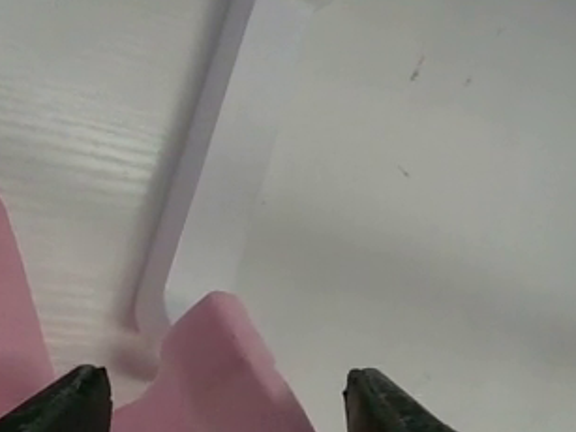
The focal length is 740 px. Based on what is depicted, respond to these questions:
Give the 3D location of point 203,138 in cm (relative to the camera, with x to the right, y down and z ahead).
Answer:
(-3.3, -2.9, 28.6)

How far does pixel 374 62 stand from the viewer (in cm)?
37.3

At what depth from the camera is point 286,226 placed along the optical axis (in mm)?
328

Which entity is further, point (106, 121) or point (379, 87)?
point (379, 87)

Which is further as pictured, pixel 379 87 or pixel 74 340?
pixel 379 87

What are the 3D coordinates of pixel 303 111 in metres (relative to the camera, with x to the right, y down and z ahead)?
(0.006, -0.046, 0.339)

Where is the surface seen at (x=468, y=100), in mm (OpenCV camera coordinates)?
(99, -63, 421)

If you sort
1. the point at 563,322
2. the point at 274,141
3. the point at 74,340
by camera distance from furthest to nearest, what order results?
the point at 563,322, the point at 274,141, the point at 74,340

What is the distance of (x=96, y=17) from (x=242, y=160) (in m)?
0.075

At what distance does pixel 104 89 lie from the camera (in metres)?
0.274

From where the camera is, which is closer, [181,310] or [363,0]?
[181,310]

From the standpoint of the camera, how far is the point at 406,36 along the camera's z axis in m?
0.390

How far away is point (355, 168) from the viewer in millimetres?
360

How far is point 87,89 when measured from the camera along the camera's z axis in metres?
0.270

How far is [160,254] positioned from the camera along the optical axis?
274 millimetres

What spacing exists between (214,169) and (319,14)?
0.109 m

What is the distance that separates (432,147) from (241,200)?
0.147 meters

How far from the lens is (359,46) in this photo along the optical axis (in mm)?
366

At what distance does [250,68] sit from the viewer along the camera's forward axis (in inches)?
11.73

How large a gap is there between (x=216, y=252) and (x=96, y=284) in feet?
0.153

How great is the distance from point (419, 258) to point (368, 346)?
0.192 ft

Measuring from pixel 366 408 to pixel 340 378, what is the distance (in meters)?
0.222

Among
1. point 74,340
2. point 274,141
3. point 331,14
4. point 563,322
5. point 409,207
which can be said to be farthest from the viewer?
point 563,322
